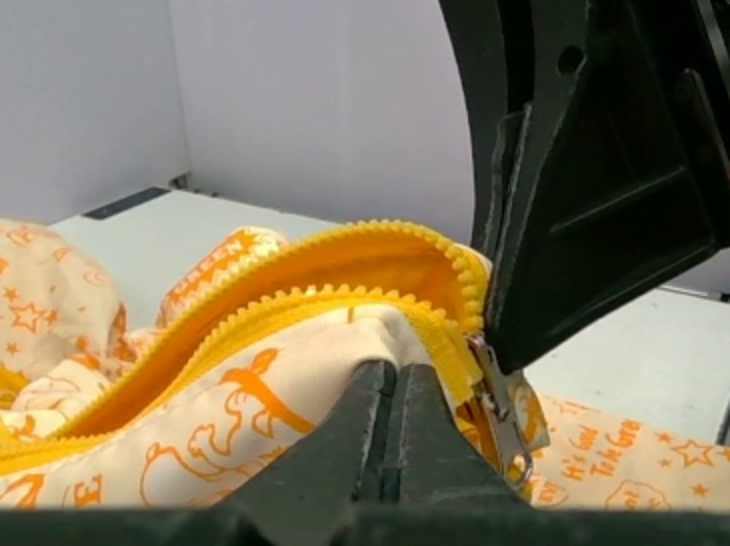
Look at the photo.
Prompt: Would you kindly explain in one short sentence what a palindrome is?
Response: A palindrome is a word or phrase that reads the same forwards and backwards.

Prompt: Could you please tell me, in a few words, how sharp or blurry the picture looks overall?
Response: Slightly soft and grainy

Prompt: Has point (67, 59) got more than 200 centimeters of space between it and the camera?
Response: No.

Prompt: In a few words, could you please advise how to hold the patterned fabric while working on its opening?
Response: Hold it taut and pull gently

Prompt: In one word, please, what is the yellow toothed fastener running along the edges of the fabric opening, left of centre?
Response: Zipper

